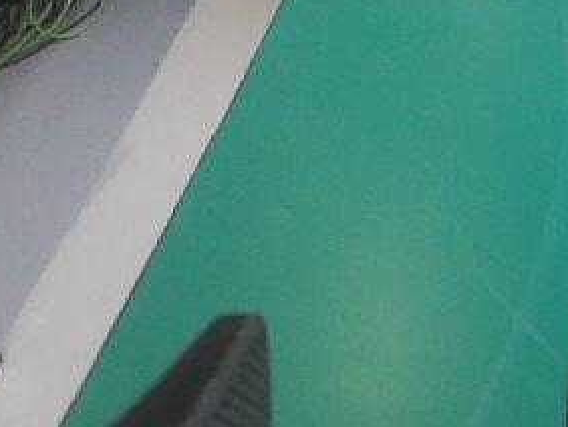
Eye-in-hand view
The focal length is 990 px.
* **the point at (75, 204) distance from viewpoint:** 170.7 cm
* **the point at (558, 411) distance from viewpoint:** 38.1 cm
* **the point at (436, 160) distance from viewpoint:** 48.7 cm
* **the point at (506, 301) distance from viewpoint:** 42.0 cm
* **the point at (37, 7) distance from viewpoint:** 208.1 cm
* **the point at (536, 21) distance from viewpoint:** 53.6 cm
